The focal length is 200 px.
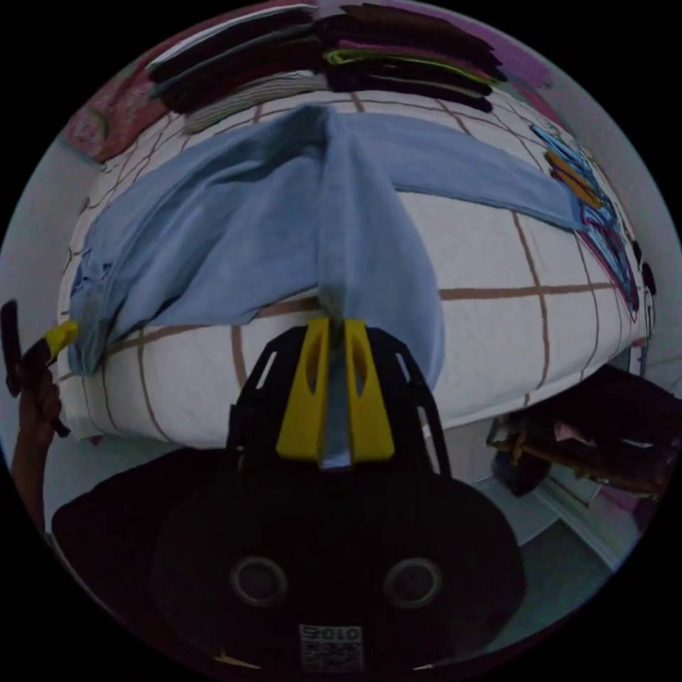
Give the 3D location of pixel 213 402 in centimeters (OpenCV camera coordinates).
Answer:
(-18.7, 7.7, 24.8)

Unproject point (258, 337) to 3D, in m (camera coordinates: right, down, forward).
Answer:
(-0.108, -0.014, 0.242)

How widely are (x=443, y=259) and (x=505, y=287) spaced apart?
0.351 ft

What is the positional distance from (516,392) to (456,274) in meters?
0.203

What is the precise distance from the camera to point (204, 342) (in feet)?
0.797

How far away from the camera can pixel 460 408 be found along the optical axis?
9.46 inches

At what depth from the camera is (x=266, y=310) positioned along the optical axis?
24.2cm

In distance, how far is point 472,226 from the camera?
0.227m

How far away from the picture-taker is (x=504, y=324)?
9.02 inches

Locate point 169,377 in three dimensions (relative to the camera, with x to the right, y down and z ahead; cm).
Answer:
(-27.8, 4.6, 24.8)

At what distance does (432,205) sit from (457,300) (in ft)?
0.477

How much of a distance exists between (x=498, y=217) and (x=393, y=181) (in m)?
0.183

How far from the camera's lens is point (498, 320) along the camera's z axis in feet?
0.753

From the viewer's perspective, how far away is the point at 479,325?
0.232 metres

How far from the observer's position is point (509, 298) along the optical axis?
22.7 cm

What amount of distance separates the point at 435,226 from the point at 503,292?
0.446ft

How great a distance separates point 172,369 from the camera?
0.810ft

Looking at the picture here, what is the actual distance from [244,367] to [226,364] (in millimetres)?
28
